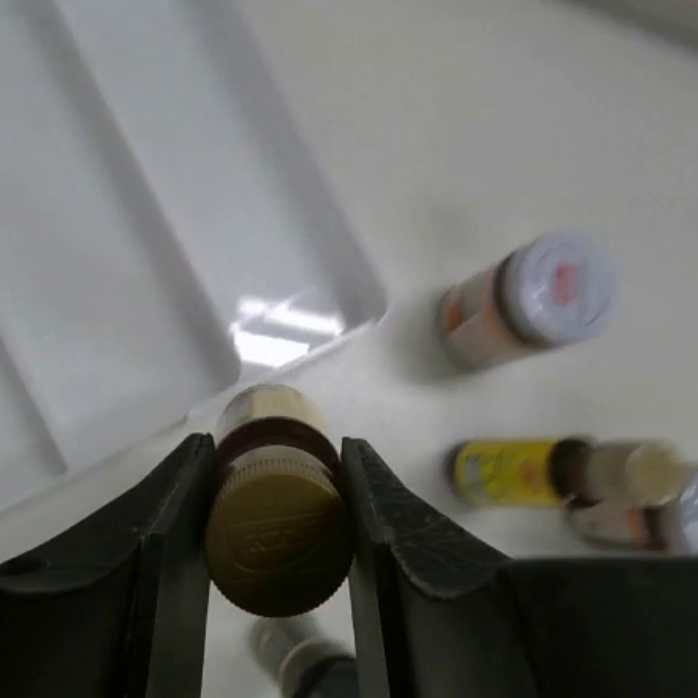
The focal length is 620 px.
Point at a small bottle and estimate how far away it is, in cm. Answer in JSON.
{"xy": [545, 298], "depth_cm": 32.2}
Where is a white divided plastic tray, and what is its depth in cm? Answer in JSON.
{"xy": [73, 230], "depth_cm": 35.4}
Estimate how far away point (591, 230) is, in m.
0.45
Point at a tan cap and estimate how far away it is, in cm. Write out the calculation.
Pixel: (280, 524)
Edge pixels: (280, 448), (280, 616)
Size in pixels = 616 − 448 = 168 px
Real size ≈ 3.0 cm
Depth = focal length × real size ÷ size in pixels = 620 × 3.0 ÷ 168 = 11.1 cm
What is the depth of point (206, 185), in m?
0.38
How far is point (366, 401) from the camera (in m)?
0.39
